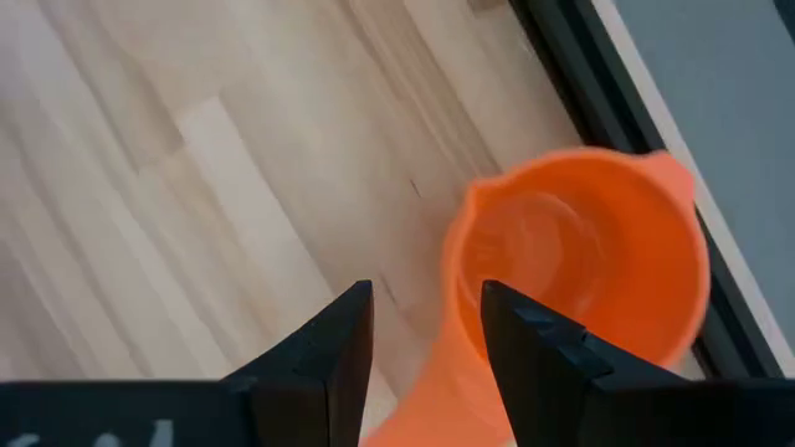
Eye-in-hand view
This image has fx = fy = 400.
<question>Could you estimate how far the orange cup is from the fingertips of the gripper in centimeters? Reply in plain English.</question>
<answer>About 9.8 cm from the orange cup.</answer>
